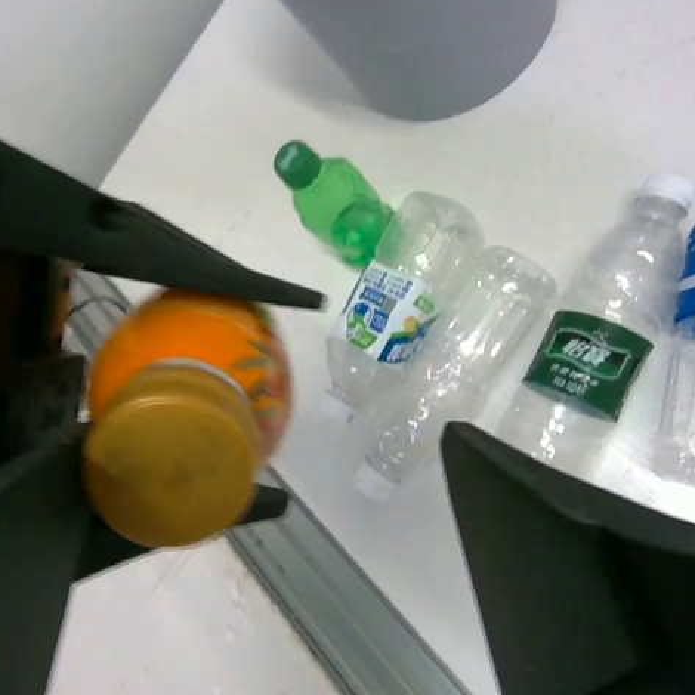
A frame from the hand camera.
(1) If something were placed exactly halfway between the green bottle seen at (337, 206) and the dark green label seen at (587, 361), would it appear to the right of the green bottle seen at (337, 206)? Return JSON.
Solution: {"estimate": "yes"}
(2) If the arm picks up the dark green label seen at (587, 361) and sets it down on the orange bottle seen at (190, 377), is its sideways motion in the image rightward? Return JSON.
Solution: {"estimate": "no"}
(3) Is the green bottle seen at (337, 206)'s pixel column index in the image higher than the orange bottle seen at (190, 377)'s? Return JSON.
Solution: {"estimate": "yes"}
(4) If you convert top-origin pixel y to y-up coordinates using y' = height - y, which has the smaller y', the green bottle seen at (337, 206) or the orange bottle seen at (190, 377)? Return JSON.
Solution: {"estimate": "the orange bottle"}
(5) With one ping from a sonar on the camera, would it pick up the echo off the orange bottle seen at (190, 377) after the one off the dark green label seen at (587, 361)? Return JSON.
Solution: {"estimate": "no"}
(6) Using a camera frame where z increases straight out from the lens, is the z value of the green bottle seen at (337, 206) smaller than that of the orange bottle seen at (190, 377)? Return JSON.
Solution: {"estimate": "no"}
